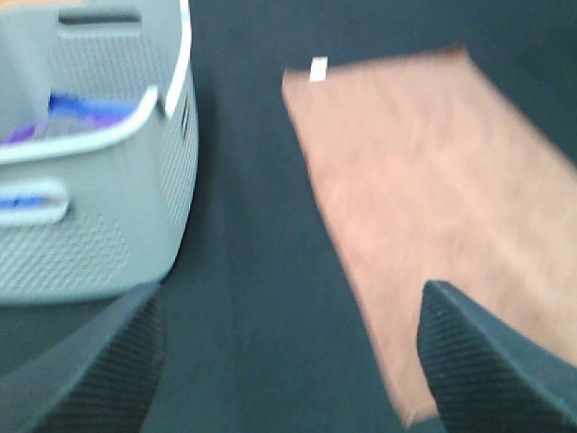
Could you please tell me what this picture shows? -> It shows a basket with some items in it beside a flat piece of fabric on a dark surface, with two dark gripper fingertips at the bottom edge.
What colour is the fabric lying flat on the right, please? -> Pinkish beige
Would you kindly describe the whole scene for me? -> A plastic basket with small holes in its sides stands at the left, holding some blue, purple and grey items. To the right, a pinkish-beige piece of fabric with a small white tag lies flat on a dark surface. Two blurry dark gripper tips reach in from the bottom of the view.
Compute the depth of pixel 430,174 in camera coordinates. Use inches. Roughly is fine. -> 22 inches
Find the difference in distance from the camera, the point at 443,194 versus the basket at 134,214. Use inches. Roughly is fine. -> 6 inches
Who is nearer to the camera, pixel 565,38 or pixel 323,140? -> Pixel 323,140
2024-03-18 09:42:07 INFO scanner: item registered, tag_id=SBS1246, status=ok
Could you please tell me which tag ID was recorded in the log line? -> The recorded tag ID is SBS1246.
